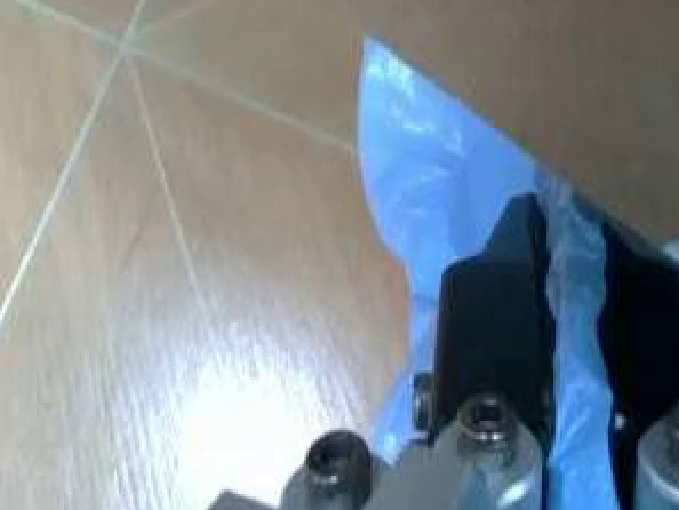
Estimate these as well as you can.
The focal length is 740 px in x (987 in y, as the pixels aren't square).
point (163, 348) depth (centimetres) = 36.0
lens-to-point (113, 298) distance (centimetres) = 36.9
measured depth of point (213, 44) (centimetres) = 39.5
distance point (266, 273) to point (113, 298) (centimetres) = 6.9
